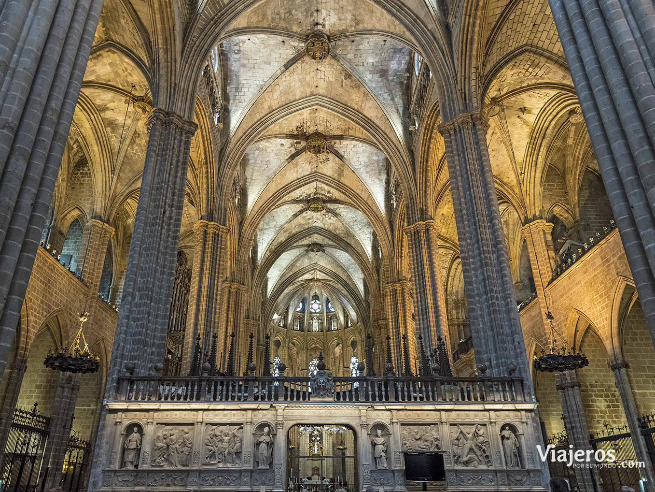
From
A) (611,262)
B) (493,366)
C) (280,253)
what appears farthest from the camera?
(280,253)

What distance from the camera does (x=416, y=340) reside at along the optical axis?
71.7ft

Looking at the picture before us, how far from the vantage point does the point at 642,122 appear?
646 cm

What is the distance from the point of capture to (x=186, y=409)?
9.38 m

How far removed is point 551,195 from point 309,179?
1331 cm

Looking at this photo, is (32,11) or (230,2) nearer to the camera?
(32,11)

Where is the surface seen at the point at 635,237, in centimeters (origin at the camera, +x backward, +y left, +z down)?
(-632, -391, -11)

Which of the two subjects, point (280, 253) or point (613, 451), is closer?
point (613, 451)

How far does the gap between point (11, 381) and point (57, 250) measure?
5.76 m

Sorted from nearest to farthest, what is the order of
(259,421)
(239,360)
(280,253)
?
(259,421) → (239,360) → (280,253)

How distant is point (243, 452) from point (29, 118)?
259 inches

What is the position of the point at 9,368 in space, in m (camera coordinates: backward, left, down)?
(-14.50, 9.47, 3.64)

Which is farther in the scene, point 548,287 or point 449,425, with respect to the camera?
point 548,287

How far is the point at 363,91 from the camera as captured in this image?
859 inches

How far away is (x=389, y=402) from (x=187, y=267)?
22.8 meters

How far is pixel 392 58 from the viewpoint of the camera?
68.8ft

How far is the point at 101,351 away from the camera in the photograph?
20.2 meters

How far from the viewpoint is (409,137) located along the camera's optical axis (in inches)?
856

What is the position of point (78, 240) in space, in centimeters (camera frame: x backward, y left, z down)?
(-2063, 1052, -21)

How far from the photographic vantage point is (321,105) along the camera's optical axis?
22.9 meters

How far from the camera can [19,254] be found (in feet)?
19.8

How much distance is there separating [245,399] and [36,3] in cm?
739

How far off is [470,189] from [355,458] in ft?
24.8
